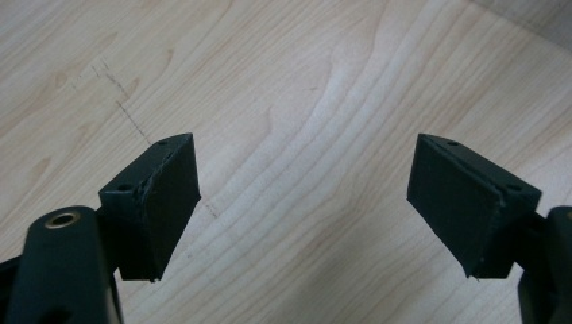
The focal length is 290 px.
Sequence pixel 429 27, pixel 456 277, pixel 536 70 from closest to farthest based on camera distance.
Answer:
pixel 456 277 < pixel 536 70 < pixel 429 27

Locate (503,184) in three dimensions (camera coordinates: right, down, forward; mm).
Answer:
(52, 5, 69)

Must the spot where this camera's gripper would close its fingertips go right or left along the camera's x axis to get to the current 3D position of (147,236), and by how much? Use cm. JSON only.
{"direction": "left", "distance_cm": 3.8}

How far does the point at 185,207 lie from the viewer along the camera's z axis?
0.301 ft

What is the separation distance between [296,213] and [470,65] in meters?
0.129

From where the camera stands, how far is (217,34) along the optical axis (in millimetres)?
212

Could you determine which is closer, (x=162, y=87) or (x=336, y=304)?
(x=336, y=304)

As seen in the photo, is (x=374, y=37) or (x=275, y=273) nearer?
(x=275, y=273)

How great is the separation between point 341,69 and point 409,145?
6.3 centimetres

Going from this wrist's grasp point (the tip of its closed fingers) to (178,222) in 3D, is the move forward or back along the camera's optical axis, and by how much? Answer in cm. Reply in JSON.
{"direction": "back", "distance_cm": 2.1}

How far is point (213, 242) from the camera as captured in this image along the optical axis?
16.1 cm

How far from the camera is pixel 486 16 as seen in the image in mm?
172

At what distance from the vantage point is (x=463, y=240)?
3.11 inches

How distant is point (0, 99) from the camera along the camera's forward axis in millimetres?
240

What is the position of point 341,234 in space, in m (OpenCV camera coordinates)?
(0.028, 0.037, 0.148)

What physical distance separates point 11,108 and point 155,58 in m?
0.129

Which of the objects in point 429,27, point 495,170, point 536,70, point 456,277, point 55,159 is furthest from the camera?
point 55,159

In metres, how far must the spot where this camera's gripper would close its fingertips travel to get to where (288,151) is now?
0.062

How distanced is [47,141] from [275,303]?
0.663 feet

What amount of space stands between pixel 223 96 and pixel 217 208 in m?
0.074

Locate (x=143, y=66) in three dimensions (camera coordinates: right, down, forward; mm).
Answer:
(-107, -71, 217)

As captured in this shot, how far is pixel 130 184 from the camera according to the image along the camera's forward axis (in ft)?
0.229

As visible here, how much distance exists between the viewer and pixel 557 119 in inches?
5.72

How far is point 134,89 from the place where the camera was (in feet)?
0.694

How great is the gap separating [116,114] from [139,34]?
71mm

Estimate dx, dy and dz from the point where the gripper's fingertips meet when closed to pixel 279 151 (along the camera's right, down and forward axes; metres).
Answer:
(-0.008, -0.001, 0.063)

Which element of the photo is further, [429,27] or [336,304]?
[429,27]
